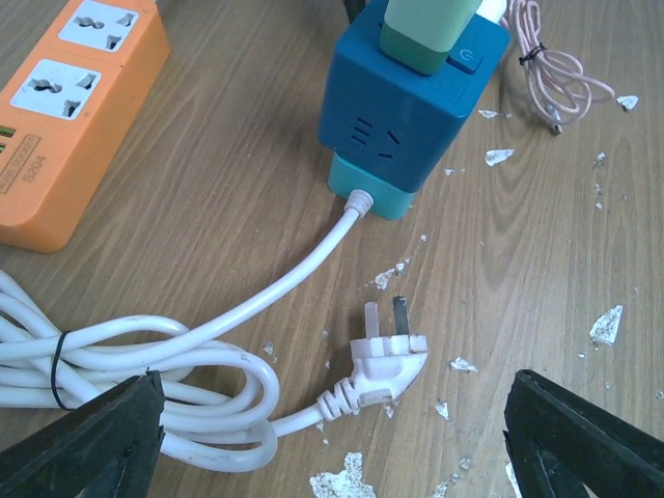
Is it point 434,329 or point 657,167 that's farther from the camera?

Point 657,167 is farther.

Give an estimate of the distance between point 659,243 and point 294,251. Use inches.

It comes to 8.7 in.

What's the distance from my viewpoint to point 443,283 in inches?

It's 8.7 in away.

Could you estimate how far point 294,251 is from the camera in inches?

The camera is 8.7 in from point 294,251.

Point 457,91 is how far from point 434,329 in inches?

Around 4.6 in, point to point.

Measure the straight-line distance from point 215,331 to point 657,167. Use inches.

Estimated: 11.7 in.

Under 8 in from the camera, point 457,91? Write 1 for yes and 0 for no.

1

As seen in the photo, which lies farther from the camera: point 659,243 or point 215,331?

Point 659,243 is the farther one.

